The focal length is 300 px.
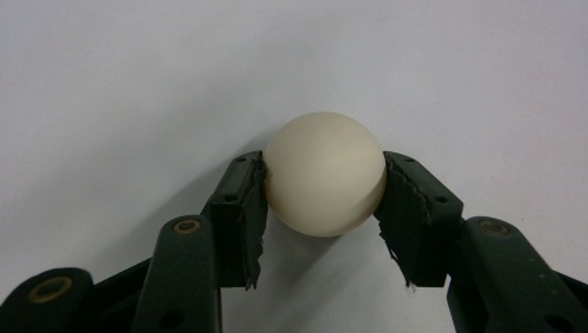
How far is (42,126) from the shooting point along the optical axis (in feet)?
0.395

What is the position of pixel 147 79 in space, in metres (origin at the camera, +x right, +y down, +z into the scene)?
(-0.063, -0.037, 0.129)

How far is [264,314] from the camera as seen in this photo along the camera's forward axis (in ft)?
0.364

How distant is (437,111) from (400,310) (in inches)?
3.39

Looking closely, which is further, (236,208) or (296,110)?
(296,110)

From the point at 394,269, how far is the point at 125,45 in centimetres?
14.8

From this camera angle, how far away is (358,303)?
114mm

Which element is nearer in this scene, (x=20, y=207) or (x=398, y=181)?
(x=398, y=181)

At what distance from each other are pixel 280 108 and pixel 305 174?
62mm

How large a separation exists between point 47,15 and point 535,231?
0.231m

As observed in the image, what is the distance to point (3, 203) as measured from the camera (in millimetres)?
113

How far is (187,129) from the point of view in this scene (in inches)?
4.92

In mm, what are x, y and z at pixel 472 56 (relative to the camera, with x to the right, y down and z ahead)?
(86, -53, 144)

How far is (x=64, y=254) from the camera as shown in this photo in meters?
0.110

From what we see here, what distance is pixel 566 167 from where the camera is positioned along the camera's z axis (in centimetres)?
13.5

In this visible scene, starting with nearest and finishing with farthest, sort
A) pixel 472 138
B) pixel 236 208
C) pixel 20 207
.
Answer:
1. pixel 236 208
2. pixel 20 207
3. pixel 472 138

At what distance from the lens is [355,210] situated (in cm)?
8.2

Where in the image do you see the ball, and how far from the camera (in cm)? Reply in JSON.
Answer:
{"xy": [323, 172], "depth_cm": 7.5}
